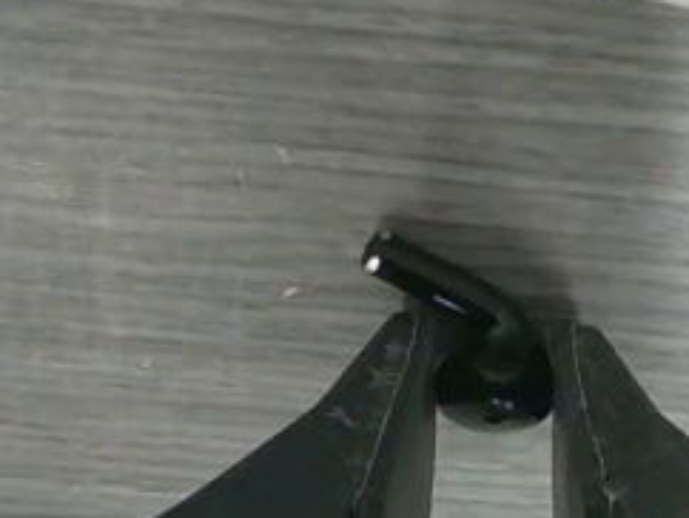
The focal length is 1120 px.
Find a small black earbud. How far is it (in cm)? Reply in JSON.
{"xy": [496, 371], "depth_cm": 14.6}
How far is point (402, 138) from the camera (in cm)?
14.1
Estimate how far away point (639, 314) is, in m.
0.151
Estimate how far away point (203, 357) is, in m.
0.150
